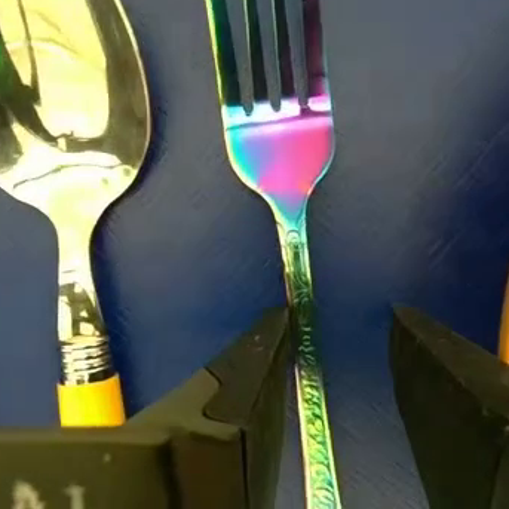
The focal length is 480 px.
Question: The spoon at (51, 140): offset from the fingertips, in the hand frame? Answer in cm.
Answer: Left 7 cm; up 4 cm; forward 2 cm.

Question: How much space is there between your fingertips and the fork at (284, 153)? Answer in cm.
Answer: Roughly 4 cm.

